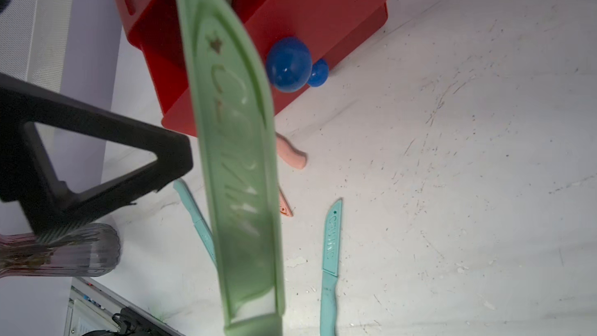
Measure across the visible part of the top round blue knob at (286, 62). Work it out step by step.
Physical span ≈ 3.0 cm
Edge pixels: (271, 47), (306, 82)
Span in the image = √((306 − 271)² + (82 − 47)²) = 49 px
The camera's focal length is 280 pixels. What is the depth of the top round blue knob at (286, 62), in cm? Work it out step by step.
Distance = focal length × physical span ÷ span in the image = 280 × 3.0 ÷ 49 = 17.1 cm
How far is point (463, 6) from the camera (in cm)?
28.7
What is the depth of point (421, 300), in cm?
29.3
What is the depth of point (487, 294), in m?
0.265
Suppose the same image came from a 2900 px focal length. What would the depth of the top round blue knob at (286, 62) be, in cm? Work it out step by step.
Distance = focal length × physical span ÷ span in the image = 2900 × 3.0 ÷ 49 = 177.6 cm
